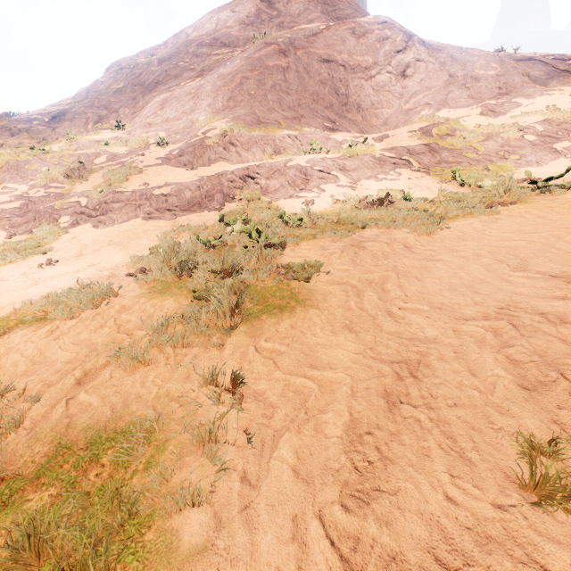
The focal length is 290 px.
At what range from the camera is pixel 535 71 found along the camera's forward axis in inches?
653

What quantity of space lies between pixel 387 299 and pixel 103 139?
20.1 metres

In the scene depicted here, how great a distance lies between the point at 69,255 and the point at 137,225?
2406mm

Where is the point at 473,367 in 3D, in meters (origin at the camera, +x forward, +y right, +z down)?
(1.89, 1.24, 0.54)

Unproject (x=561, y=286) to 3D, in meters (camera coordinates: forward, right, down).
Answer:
(2.66, 2.57, 0.01)

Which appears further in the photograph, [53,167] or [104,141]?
[104,141]

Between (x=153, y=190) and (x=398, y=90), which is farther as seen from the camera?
(x=398, y=90)

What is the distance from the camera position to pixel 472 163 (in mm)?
10609

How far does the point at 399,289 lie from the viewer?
10.1ft

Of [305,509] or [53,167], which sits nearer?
[305,509]

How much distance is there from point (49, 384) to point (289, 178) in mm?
9216

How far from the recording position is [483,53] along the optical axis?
17562 millimetres

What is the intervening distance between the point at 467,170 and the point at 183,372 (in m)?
11.9

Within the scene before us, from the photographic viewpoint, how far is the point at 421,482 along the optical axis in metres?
1.26

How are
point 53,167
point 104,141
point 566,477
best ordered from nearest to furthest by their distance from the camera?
point 566,477, point 53,167, point 104,141

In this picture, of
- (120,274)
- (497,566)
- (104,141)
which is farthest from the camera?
(104,141)

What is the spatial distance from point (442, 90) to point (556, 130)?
24.1 ft

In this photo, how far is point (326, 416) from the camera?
1641 mm

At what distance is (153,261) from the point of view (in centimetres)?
559

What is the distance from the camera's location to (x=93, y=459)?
1582 mm

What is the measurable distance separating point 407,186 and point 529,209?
4.28 m

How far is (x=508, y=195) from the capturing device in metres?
6.59

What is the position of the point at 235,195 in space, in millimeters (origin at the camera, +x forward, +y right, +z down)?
(9914, -1719, -3114)
